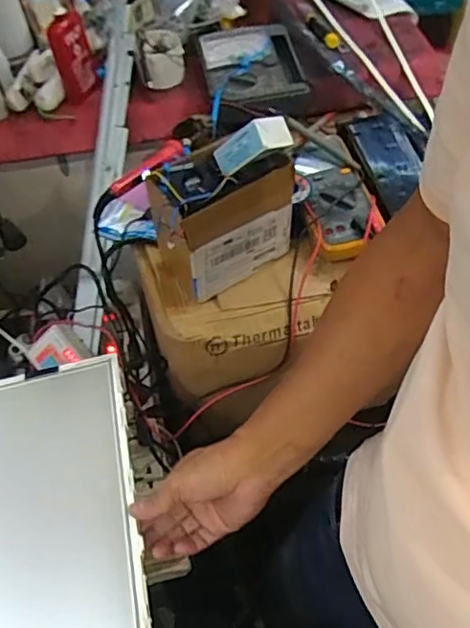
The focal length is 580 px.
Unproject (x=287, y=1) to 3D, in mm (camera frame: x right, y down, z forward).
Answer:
(86, -506, 963)

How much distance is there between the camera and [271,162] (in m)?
0.584

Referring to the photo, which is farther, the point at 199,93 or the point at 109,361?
the point at 199,93

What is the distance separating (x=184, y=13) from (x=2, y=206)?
37.0 centimetres

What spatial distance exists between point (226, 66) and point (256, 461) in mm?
540

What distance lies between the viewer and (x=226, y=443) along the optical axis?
1.621 ft

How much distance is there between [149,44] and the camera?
31.20 inches

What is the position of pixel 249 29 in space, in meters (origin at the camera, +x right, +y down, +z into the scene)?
(0.020, -0.387, 0.808)

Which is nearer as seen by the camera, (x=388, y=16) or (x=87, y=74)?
(x=87, y=74)

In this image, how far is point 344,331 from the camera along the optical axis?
43.7cm

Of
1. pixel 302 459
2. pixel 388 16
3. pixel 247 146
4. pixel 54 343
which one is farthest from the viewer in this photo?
pixel 388 16

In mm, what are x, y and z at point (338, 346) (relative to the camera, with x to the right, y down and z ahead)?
(78, 24, 438)

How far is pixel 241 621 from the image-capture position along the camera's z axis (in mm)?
1142

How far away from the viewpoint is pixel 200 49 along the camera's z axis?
80.7 cm

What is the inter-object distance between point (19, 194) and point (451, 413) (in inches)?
28.90

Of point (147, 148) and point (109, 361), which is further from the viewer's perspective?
point (147, 148)

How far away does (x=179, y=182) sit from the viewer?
58.2 cm

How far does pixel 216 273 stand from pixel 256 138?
0.145 m

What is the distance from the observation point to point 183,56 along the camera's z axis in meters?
0.793

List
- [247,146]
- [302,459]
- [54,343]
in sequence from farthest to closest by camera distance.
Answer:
[54,343]
[247,146]
[302,459]

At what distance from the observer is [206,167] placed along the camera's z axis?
23.28 inches

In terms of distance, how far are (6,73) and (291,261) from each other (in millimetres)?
461

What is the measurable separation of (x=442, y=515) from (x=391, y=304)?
18.0 cm
